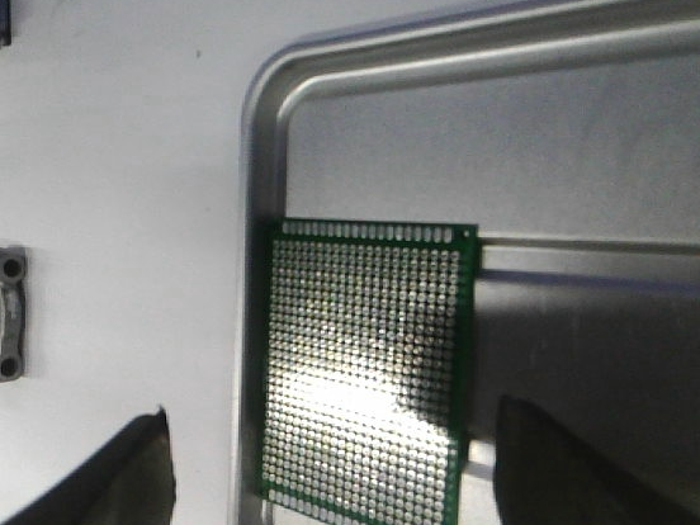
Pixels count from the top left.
how much to move the arm left or right and up or down so it lines up with the tray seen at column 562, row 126
Give it in inches. Roughly is fine. 2 inches right and 2 inches up should do it.
Would the tray remain out ahead of the end effector after it moves 2.9 inches forward? Yes or no? no
Would the circuit board seen at column 370, row 301 remain out ahead of the end effector after it moves 3.5 inches forward? Yes or no? no
